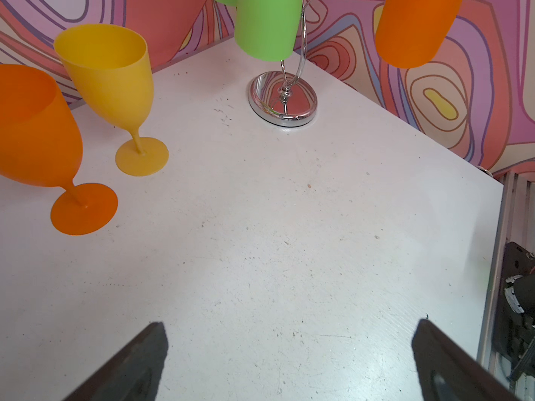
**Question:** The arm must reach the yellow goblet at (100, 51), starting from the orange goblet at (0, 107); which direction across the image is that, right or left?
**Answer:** right

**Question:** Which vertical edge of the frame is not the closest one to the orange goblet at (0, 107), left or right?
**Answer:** right

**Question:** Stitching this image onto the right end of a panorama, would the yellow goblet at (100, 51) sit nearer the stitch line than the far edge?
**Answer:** yes

